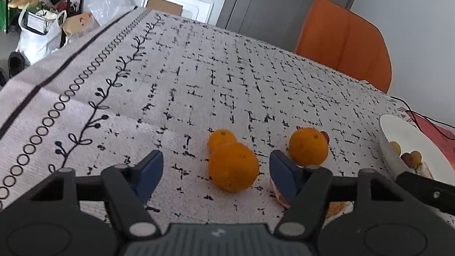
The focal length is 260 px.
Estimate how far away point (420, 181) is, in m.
0.145
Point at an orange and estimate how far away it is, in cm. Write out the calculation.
Location: (234, 167)
Opposite edges: (213, 152), (253, 182)
Apparent size = √((253 - 213)² + (182 - 152)²) = 50 px
True size ≈ 3.7 cm
Depth = focal length · true size / apparent size = 260 · 3.7 / 50 = 19.2 cm
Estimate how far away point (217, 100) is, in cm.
28.2
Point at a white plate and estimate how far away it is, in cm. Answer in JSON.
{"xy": [393, 129], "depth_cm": 35.1}
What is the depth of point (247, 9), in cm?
166.5
